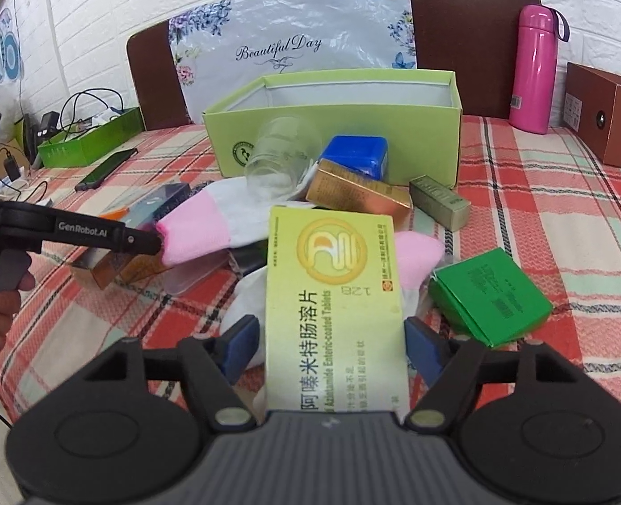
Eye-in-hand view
Q1. How far from the camera would you say the blue box at (359, 154) is? In mm, please. A rough figure will do.
A1. 274 mm

Q2. From the camera's point of view, which is nearer: the pink bottle at (536, 67) or the gold box at (359, 196)?
A2. the gold box

Q3. what's the gap in depth from the yellow-green medicine box at (333, 299) to the flat green box at (489, 294)
In mm, please. A rough figure will do.
A3. 43 mm

Q4. depth of the pink-and-white glove at (203, 228)
In mm, please. A rough figure will do.
A4. 251 mm

